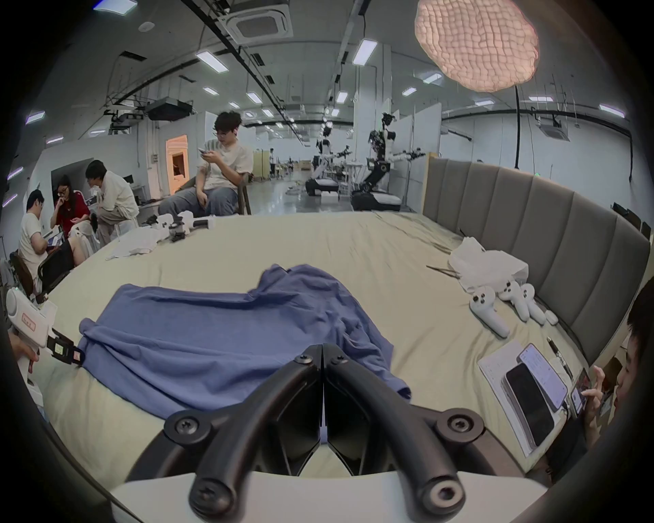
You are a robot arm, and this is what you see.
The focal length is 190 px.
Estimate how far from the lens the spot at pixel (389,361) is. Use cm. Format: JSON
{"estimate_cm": 26.2}

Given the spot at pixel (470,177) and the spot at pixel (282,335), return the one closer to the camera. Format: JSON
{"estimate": "spot at pixel (282,335)"}

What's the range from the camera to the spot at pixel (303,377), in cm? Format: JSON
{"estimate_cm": 7.4}

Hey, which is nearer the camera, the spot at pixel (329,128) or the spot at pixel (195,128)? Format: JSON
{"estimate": "spot at pixel (329,128)"}

